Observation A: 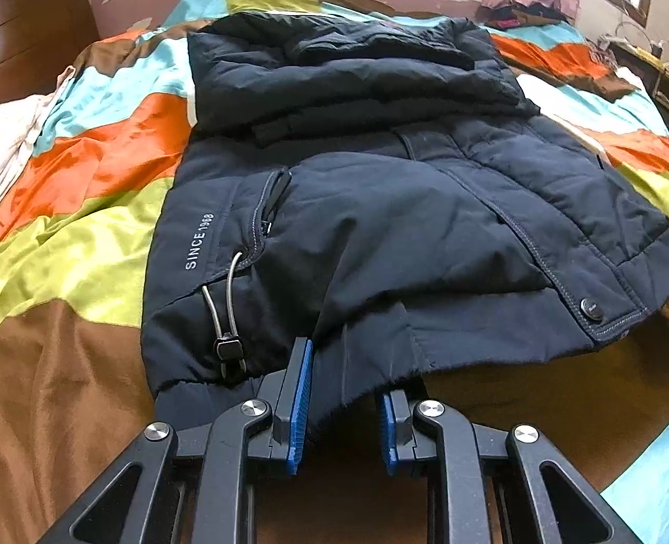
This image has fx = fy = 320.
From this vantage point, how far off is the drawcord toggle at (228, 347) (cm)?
~12.1 centimetres
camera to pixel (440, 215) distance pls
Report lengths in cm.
~13.4 centimetres
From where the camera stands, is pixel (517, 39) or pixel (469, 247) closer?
Pixel (469, 247)
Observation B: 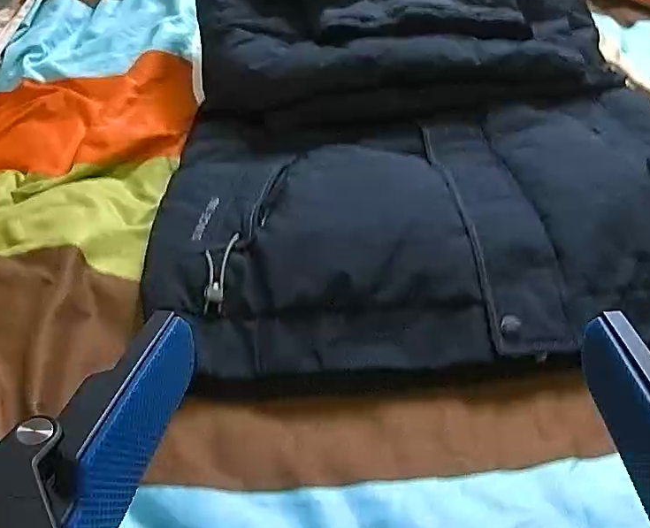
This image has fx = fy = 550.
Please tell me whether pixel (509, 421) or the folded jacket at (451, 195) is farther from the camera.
The folded jacket at (451, 195)
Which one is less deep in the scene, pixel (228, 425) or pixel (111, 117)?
Pixel (228, 425)
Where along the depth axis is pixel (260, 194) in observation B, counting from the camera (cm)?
~39.9 centimetres
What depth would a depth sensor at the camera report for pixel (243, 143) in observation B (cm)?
~52.8 centimetres
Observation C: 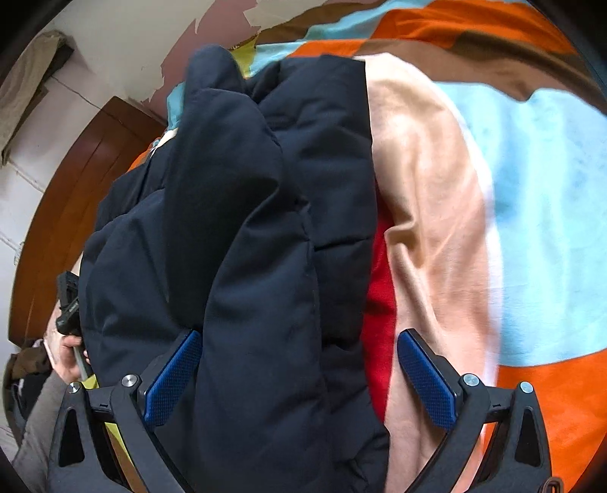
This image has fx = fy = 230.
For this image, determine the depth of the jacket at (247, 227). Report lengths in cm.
~8.5 centimetres
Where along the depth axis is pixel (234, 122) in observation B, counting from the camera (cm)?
~55.4 centimetres
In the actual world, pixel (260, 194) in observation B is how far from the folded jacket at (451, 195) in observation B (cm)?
~14.3 centimetres
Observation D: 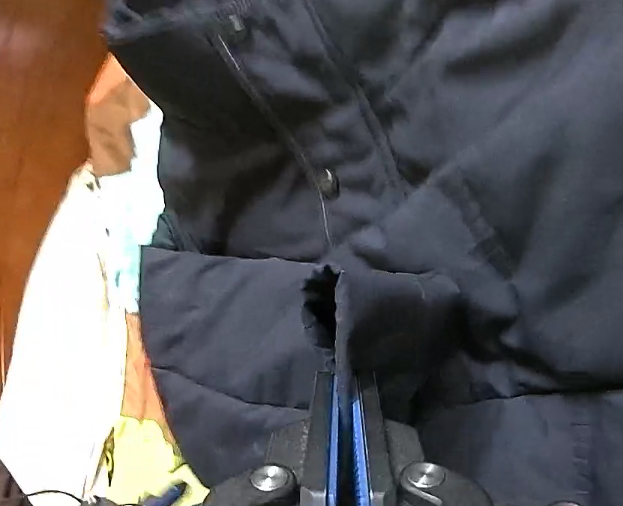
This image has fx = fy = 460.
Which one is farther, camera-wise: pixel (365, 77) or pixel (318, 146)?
Pixel (318, 146)
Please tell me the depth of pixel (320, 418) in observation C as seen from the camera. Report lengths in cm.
~7.6 centimetres
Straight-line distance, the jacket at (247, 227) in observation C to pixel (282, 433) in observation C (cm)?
~7.8 centimetres
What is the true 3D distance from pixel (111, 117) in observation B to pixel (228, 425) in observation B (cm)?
~41.2 centimetres
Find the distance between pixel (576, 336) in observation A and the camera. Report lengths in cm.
~10.1 centimetres
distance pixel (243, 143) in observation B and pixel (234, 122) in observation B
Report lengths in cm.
~4.1 centimetres
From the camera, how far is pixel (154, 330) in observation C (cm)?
~11.5 centimetres
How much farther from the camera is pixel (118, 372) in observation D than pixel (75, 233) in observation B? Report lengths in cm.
34.2 centimetres
